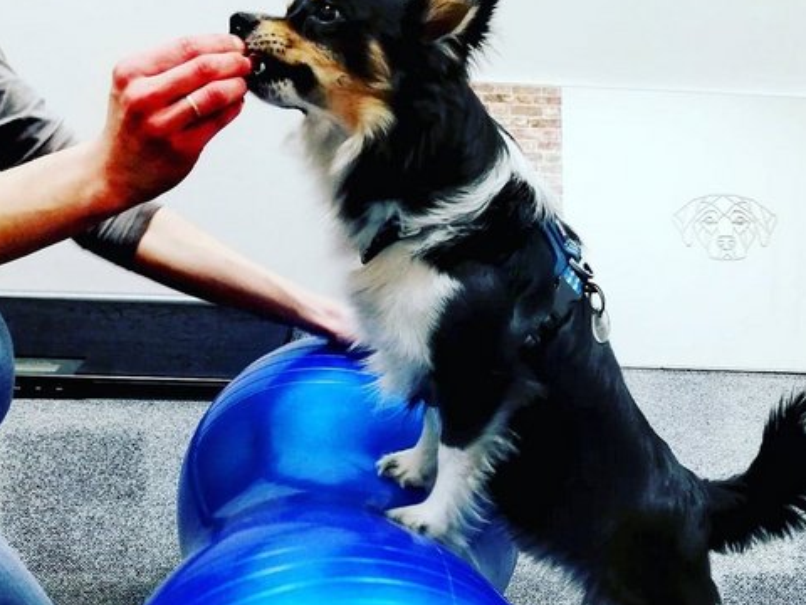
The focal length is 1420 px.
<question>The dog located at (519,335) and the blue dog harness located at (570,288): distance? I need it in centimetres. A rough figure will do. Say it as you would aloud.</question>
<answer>seven centimetres</answer>
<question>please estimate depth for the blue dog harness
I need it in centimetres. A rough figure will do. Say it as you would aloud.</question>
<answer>one hundred thirty-two centimetres</answer>
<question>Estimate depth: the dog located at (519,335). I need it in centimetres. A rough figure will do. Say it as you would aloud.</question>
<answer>one hundred thirty centimetres</answer>
